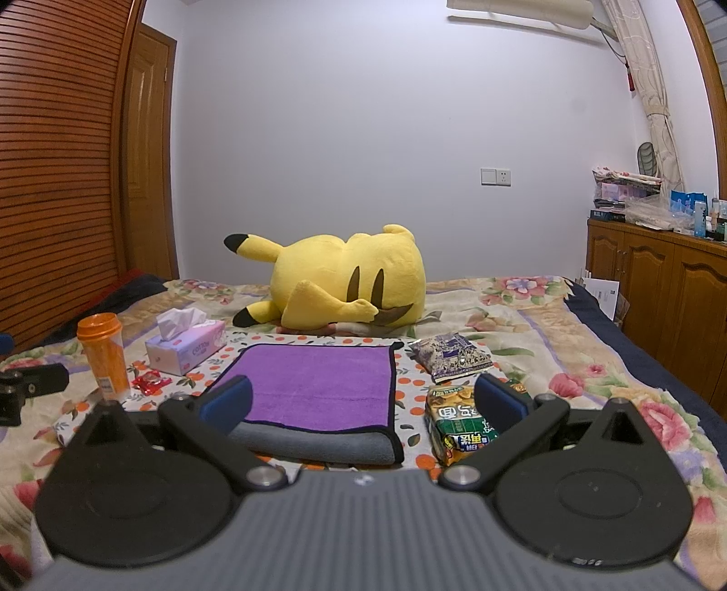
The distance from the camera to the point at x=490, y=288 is 104 cm.
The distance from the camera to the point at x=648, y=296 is 108 cm.
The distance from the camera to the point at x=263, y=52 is 159 cm.
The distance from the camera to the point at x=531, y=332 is 72 cm.
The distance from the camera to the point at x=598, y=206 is 154 cm.
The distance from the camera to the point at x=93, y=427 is 6 cm.
